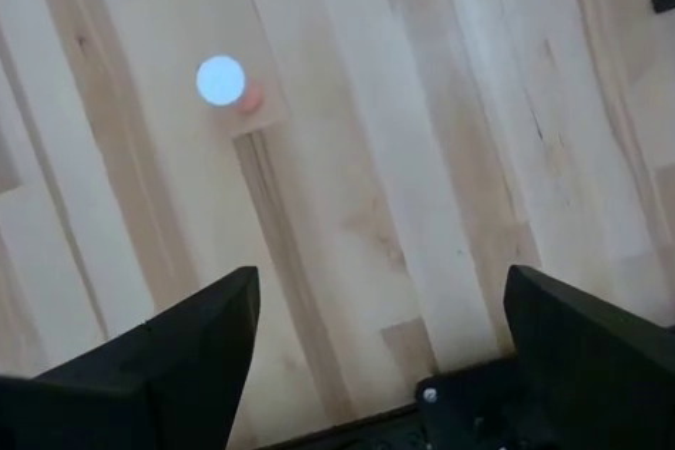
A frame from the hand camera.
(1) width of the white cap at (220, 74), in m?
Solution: That'd be about 0.026 metres.
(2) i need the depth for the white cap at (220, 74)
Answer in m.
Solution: The camera is 0.248 metres from the white cap at (220, 74).
